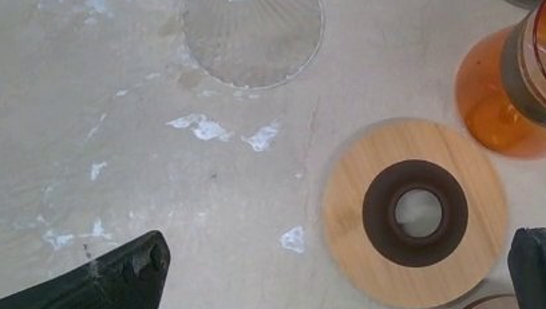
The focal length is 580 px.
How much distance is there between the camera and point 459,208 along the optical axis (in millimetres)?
357

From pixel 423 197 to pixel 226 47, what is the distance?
164mm

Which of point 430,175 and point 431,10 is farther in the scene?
point 431,10

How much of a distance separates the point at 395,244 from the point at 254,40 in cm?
16.4

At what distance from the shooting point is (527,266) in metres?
0.136

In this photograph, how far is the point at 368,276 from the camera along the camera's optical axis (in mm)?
359

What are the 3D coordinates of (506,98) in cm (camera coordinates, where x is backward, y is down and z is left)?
(-33.2, -3.4, -14.2)

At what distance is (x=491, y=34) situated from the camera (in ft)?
1.205

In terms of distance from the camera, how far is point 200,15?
399 millimetres

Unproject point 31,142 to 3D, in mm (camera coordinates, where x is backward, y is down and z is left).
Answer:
(-399, -8, 151)

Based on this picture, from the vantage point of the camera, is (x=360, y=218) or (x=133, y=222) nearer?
(x=360, y=218)

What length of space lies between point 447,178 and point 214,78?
16.7 cm

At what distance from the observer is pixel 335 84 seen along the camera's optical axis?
0.386 metres

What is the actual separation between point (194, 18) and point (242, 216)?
0.447 ft

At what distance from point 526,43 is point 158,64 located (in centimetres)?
23.9

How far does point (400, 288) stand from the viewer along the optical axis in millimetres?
356

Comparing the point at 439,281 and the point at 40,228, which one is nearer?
the point at 439,281

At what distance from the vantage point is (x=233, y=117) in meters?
0.390

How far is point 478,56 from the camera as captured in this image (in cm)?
36.5

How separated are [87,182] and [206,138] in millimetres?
79

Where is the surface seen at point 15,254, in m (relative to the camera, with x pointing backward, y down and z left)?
(-0.392, 0.062, 0.157)
